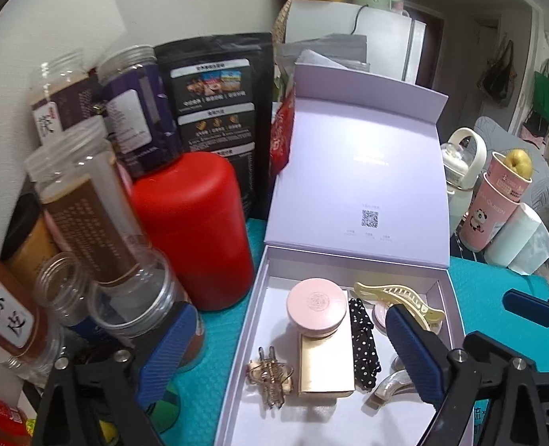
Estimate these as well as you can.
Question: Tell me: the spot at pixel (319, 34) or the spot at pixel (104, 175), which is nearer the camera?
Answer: The spot at pixel (104, 175).

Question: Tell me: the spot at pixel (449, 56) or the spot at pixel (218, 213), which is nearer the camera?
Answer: The spot at pixel (218, 213).

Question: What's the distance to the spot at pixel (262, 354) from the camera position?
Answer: Around 7.8 inches.

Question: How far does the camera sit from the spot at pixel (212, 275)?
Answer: Around 8.8 inches.

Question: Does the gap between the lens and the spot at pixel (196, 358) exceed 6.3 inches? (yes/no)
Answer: Yes.

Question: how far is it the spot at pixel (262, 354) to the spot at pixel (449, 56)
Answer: Around 143.5 inches.

